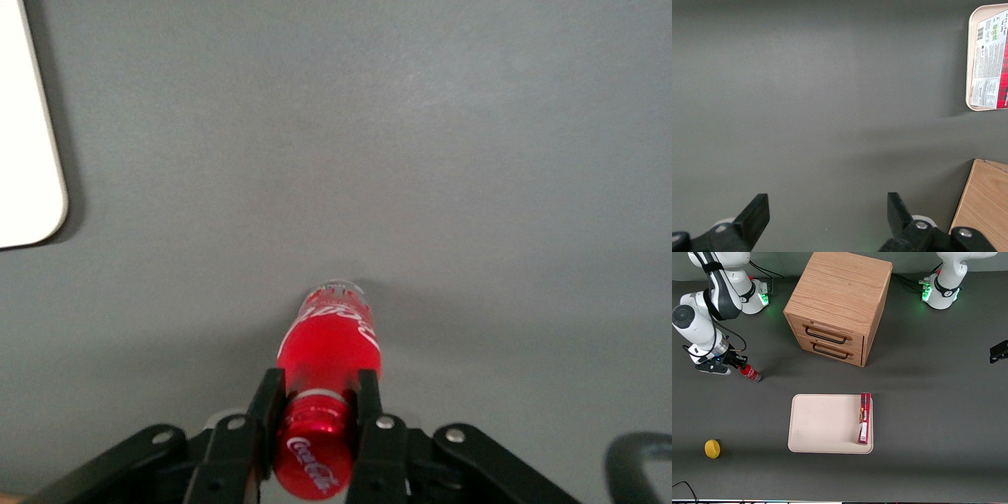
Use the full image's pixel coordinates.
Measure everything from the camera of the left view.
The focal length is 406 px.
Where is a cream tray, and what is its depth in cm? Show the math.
Pixel: (26, 157)
Edges: (34, 44), (34, 245)
Span in pixels = 245 - 44 = 201 px
Physical span ≈ 15.3 cm
Distance = focal length × physical span / span in pixels = 406 × 15.3 / 201 = 30.9 cm
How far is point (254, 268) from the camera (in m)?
0.329
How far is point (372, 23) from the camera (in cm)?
30.7
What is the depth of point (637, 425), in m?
0.355
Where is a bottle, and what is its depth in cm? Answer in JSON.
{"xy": [330, 337], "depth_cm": 17.4}
